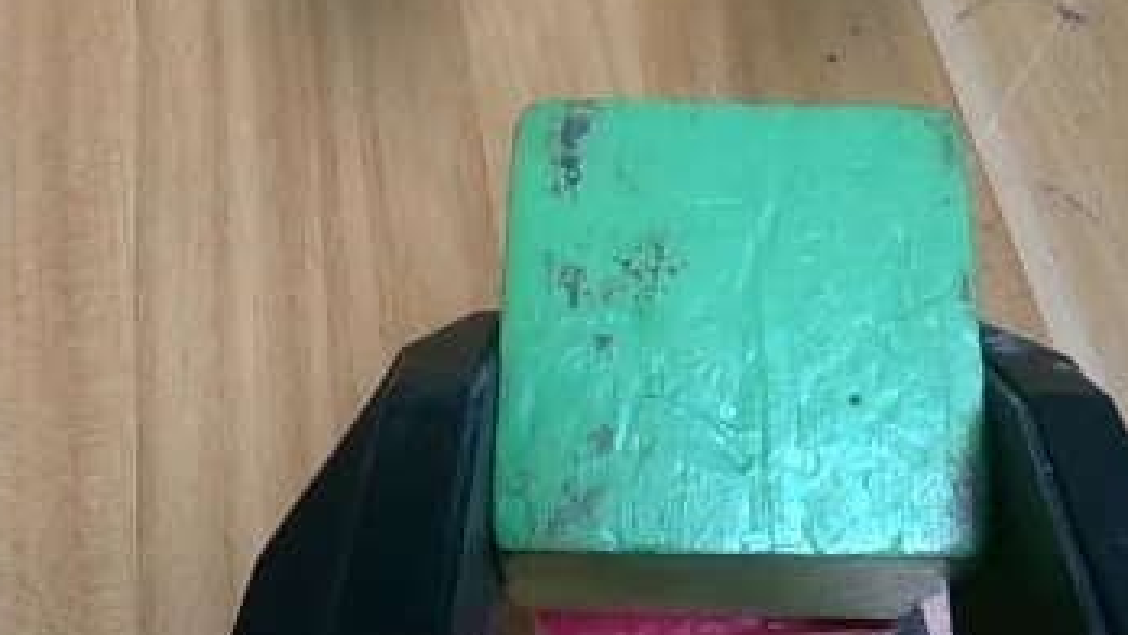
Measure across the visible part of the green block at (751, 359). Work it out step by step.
True size ≈ 3.8 cm
Edges: (502, 354), (981, 364)
Size in the image = sqrt((981 - 502)^2 + (364 - 354)^2) = 479 px
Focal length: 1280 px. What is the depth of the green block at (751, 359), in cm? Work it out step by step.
Distance = focal length * true size / size in the image = 1280 * 3.8 / 479 = 10.2 cm
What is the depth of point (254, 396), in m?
0.191
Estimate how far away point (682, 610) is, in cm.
11.7
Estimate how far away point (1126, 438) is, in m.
0.094
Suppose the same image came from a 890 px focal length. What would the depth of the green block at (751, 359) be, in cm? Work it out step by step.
Distance = focal length * true size / size in the image = 890 * 3.8 / 479 = 7.1 cm
